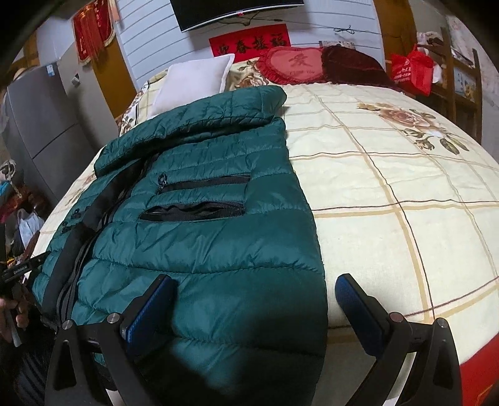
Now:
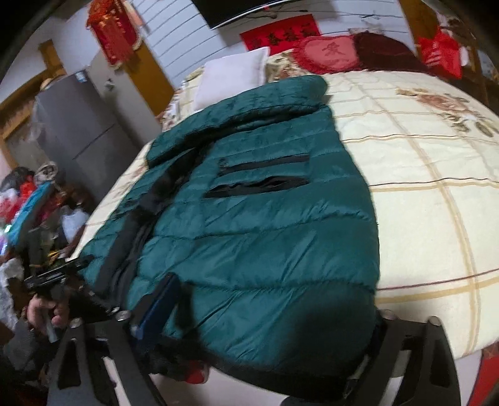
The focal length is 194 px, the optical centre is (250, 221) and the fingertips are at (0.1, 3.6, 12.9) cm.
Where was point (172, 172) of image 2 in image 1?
[116, 184]
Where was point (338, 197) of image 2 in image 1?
[275, 238]
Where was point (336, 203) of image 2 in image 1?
[273, 247]
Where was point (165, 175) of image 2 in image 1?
[109, 188]
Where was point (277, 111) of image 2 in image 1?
[227, 123]
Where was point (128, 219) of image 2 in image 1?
[71, 235]
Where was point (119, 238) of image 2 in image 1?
[62, 256]
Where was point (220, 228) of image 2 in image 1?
[151, 260]
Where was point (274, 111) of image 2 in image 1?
[224, 122]
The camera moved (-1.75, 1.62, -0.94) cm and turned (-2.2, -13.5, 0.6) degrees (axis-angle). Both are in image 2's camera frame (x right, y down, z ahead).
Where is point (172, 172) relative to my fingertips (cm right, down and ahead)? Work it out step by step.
In image 1: (116, 184)
Lens distortion: too large to triangulate
Depth ≈ 28.8 cm
Right of the camera ≈ -12.7 cm
Down from the camera ≈ -8.0 cm
From the fingertips = (right, down, depth) - fingertips = (-12.7, -8.0, 28.8) - (0.1, 3.6, 12.9) = (-12.8, -11.6, 15.9) cm
Would the fingertips close on that exact spot? no
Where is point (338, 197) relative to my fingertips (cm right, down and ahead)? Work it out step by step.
In image 1: (275, 238)
Lens distortion: too large to triangulate
Depth ≈ 11.5 cm
Right of the camera ≈ 5.6 cm
Down from the camera ≈ -1.5 cm
From the fingertips = (right, down, depth) - fingertips = (5.6, -1.5, 11.5) - (0.1, 3.6, 12.9) = (5.5, -5.1, -1.4) cm
Would the fingertips close on that exact spot? no
